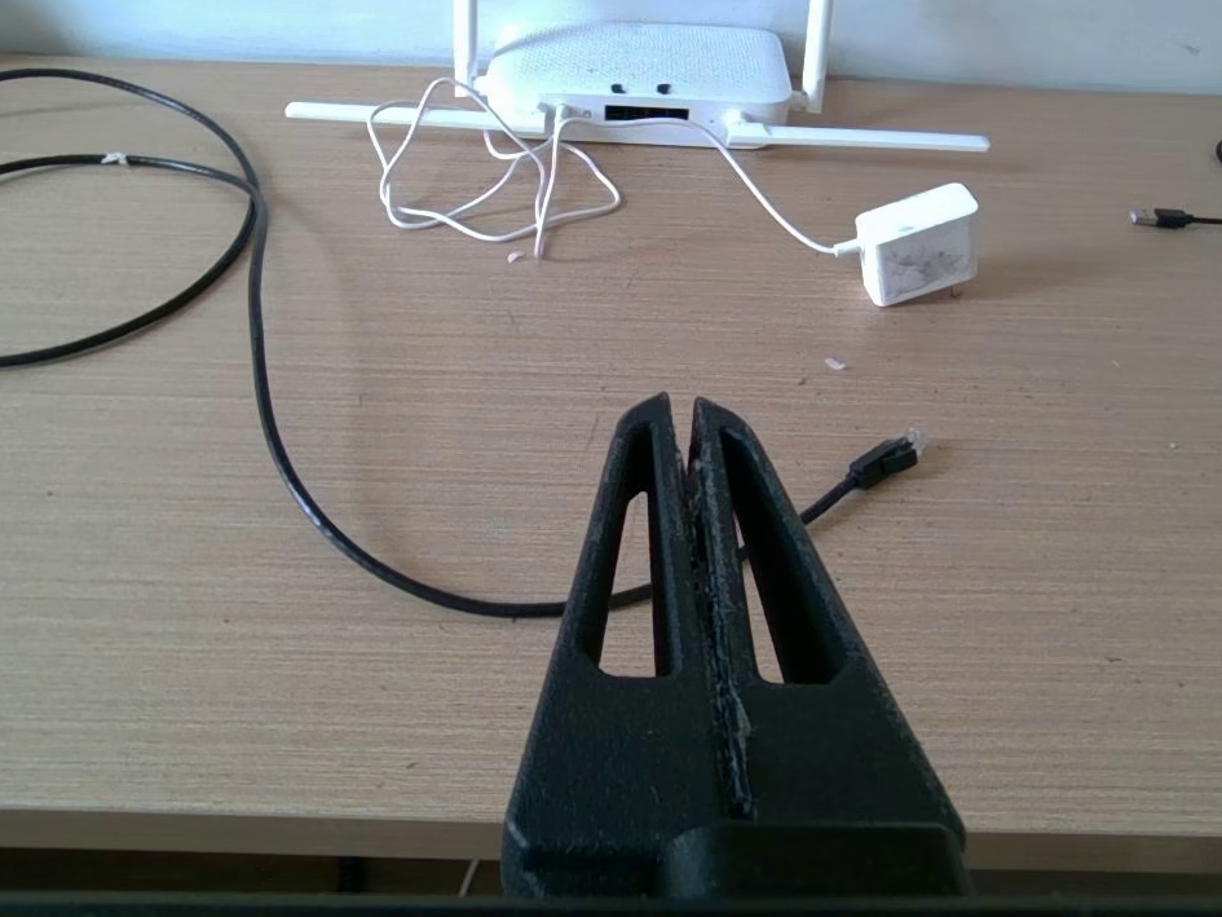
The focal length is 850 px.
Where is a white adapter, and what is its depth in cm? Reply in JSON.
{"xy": [917, 242], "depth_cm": 43.0}
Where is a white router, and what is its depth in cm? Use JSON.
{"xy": [638, 79], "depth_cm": 57.1}
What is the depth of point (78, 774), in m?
0.280
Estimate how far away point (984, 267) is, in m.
0.486
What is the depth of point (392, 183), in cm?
51.5
